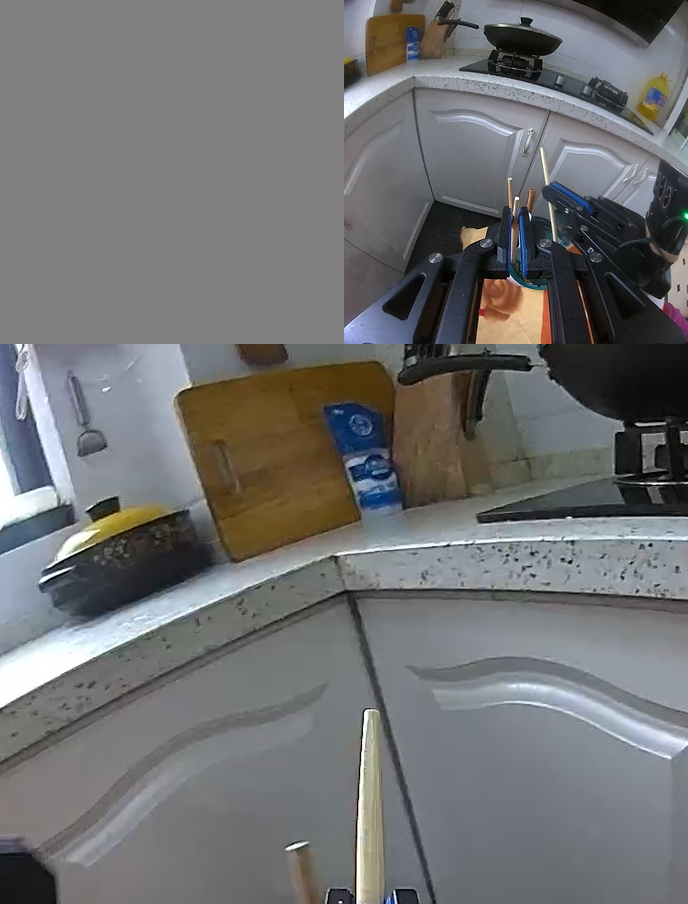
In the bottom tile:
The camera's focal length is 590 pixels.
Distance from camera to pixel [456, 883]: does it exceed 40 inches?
No

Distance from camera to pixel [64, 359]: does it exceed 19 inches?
Yes

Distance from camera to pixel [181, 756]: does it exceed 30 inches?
No

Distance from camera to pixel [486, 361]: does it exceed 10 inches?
Yes

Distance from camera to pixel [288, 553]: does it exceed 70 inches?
No

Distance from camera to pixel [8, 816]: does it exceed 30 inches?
No

